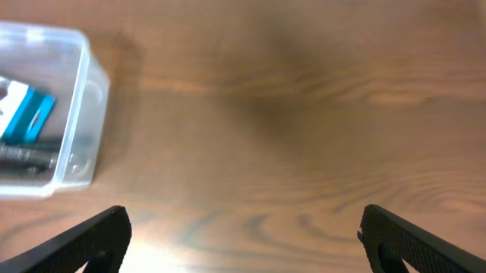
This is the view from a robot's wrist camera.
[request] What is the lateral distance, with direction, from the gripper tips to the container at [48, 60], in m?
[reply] left 0.292m
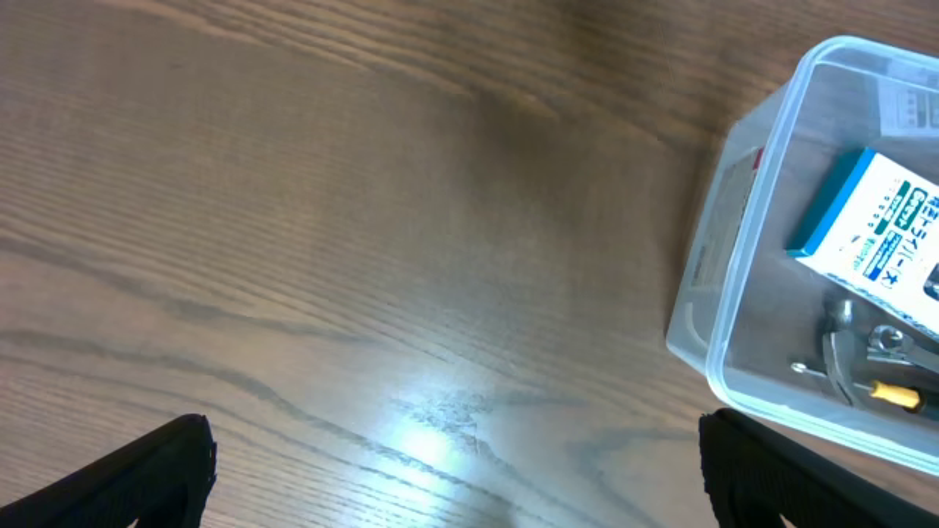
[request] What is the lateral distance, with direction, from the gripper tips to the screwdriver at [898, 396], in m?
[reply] right 0.275m
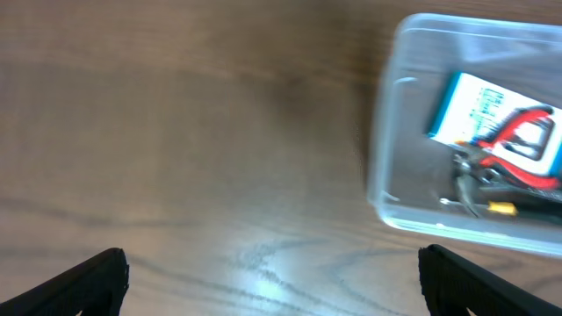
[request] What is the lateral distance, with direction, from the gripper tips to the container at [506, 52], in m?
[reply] right 0.244m
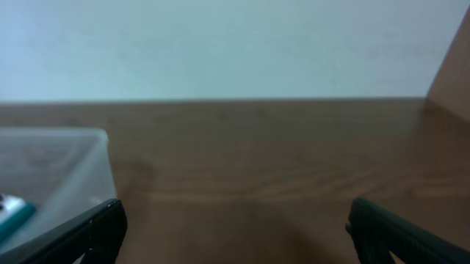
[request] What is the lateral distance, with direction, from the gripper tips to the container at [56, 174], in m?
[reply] left 0.263m
